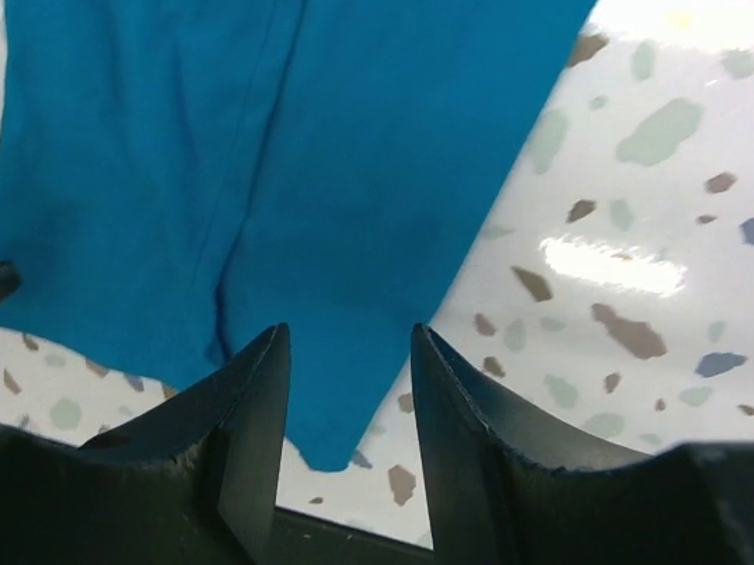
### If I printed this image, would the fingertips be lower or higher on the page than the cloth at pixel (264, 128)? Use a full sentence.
The fingertips are lower in the image.

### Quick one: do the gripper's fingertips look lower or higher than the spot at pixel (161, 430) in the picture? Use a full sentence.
The gripper's fingertips are higher in the picture.

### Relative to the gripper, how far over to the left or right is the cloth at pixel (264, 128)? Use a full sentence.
Compared with the fingertips, the cloth at pixel (264, 128) sits off to the side by 3.2cm to the left.

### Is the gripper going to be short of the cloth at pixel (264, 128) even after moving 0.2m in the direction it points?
no

